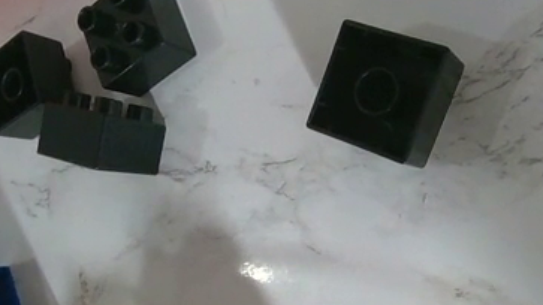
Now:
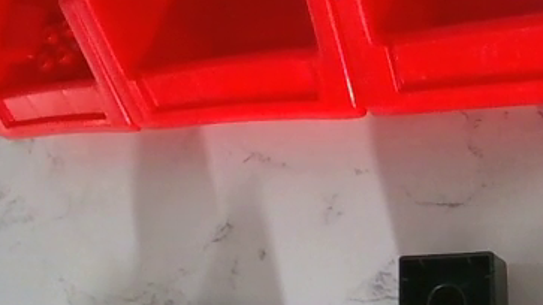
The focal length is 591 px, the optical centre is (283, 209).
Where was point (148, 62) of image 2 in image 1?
out of view
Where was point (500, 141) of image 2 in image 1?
out of view
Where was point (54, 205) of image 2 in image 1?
out of view
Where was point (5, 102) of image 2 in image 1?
out of view
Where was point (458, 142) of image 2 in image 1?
out of view
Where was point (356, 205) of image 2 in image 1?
out of view
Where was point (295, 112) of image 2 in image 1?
out of view
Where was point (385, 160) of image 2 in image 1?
out of view
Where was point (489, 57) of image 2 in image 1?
out of view
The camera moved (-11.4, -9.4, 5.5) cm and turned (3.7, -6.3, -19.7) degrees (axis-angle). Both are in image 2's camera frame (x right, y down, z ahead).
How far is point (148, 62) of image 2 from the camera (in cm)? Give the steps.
Match in image 1: out of view, so can't triangulate
Depth by eye ≈ 27.2 cm
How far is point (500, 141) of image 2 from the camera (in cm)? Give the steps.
Match in image 1: out of view, so can't triangulate
Depth by eye ≈ 21.6 cm
